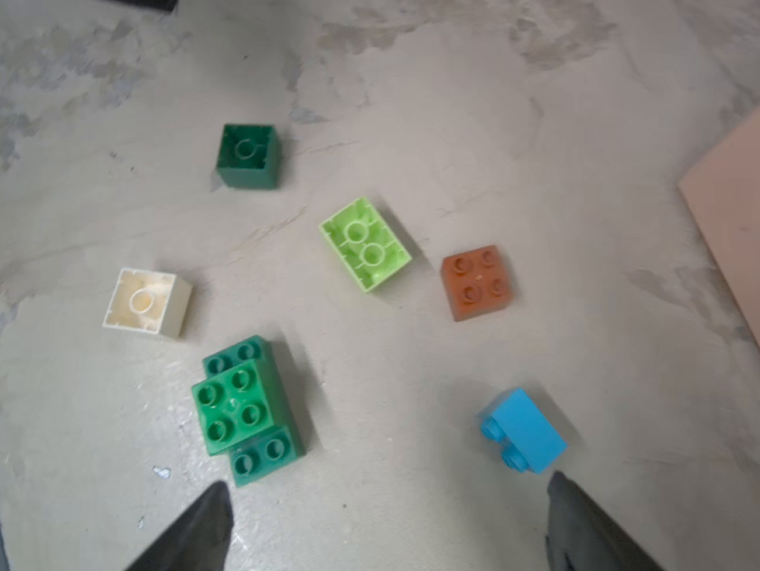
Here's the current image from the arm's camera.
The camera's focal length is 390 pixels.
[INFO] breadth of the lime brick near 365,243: 4.6cm
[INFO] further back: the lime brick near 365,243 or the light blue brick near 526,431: the lime brick
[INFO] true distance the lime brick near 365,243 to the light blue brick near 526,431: 12.3cm
